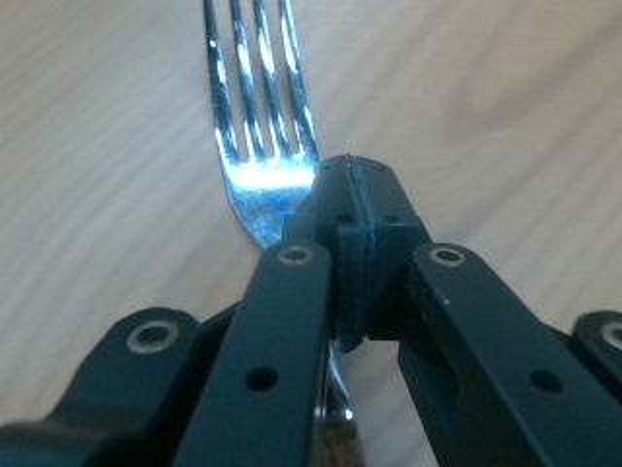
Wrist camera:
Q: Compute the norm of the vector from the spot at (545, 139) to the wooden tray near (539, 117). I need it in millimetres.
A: 6 mm.
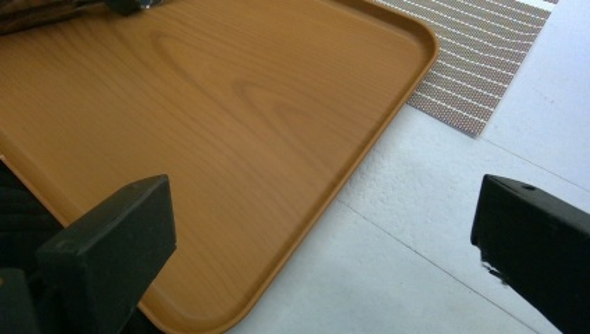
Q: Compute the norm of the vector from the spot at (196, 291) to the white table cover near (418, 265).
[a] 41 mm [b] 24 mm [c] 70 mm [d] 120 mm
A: d
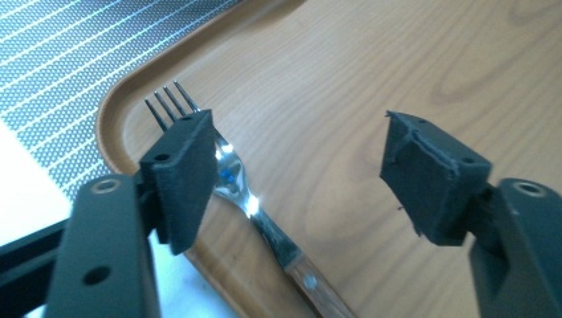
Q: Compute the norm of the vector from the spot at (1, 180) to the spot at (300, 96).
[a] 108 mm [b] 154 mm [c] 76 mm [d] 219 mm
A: b
